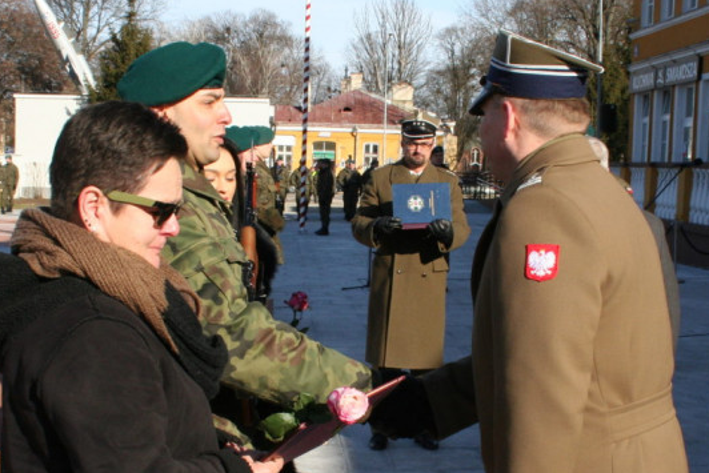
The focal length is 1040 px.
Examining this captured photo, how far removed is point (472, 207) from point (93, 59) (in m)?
34.0

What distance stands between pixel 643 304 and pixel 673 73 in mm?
26620

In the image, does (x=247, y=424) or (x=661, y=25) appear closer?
(x=247, y=424)

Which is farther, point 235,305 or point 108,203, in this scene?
point 235,305

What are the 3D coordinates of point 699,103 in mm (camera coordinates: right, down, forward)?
(8621, -3320, 26301)

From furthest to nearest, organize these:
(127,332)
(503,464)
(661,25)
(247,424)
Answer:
1. (661,25)
2. (247,424)
3. (503,464)
4. (127,332)

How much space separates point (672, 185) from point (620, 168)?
185 inches

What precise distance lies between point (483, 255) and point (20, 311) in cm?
111

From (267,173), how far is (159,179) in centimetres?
1062

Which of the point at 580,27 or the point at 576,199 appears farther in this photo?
the point at 580,27

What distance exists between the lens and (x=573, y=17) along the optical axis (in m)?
52.1

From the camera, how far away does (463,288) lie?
51.1 feet

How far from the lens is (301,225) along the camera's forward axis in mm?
28121

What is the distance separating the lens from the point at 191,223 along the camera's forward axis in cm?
256

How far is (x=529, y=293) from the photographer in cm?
210

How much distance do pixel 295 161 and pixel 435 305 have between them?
63273mm

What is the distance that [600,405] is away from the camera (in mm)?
2176

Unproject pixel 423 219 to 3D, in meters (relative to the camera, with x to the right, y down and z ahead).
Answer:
(0.41, -0.10, 6.30)

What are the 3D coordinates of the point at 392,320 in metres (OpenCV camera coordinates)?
(0.23, 0.51, 6.35)

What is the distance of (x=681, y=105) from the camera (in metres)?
27.8

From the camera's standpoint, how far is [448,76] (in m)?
67.2

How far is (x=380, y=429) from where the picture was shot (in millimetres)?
2659

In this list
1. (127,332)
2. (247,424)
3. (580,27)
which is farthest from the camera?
(580,27)
